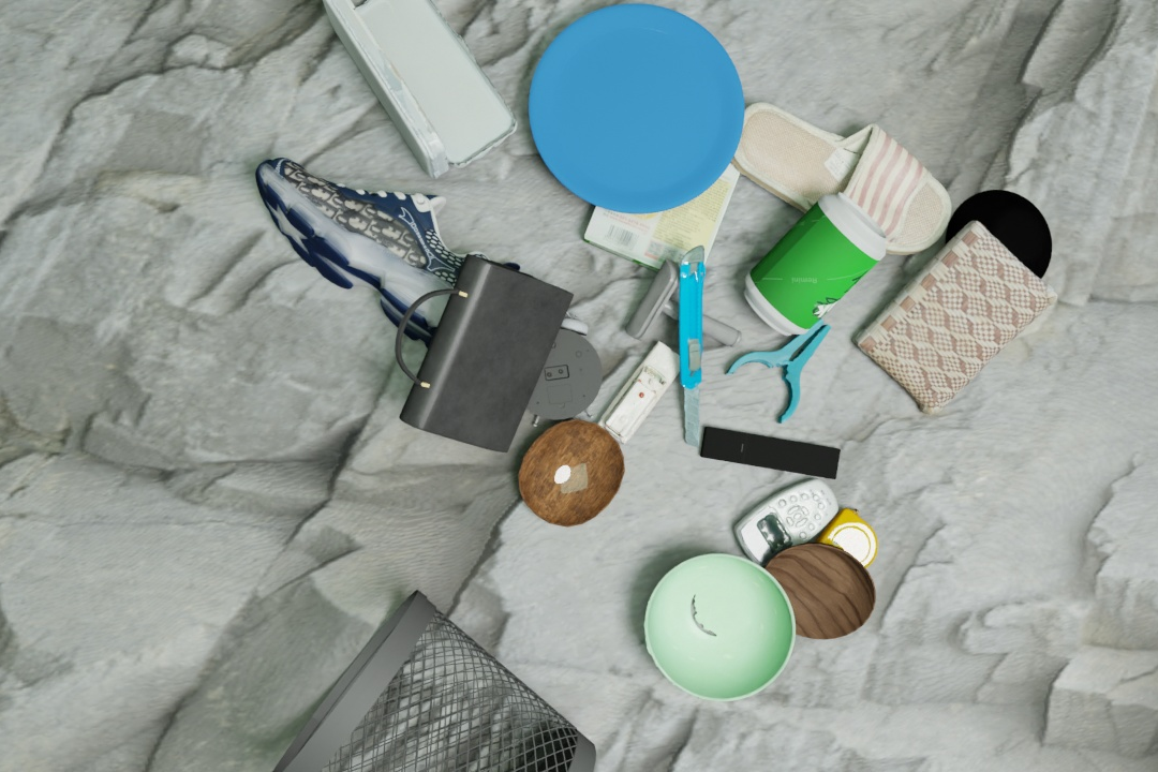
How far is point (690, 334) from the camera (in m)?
1.01
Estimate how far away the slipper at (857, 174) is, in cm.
105.4
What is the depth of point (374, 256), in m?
0.96
